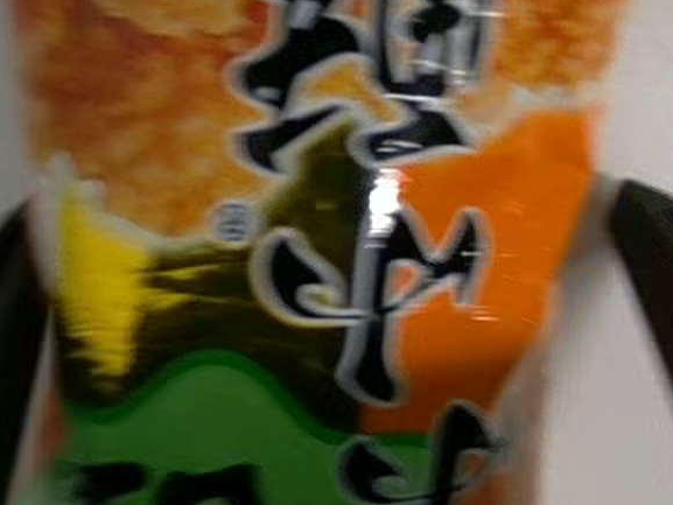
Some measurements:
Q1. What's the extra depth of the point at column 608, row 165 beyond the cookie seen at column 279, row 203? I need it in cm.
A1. 5.1

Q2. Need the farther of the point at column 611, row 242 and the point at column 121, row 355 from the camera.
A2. point at column 611, row 242

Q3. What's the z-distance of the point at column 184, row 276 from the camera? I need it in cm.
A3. 7.8

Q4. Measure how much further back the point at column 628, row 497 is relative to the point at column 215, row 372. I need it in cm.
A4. 6.1

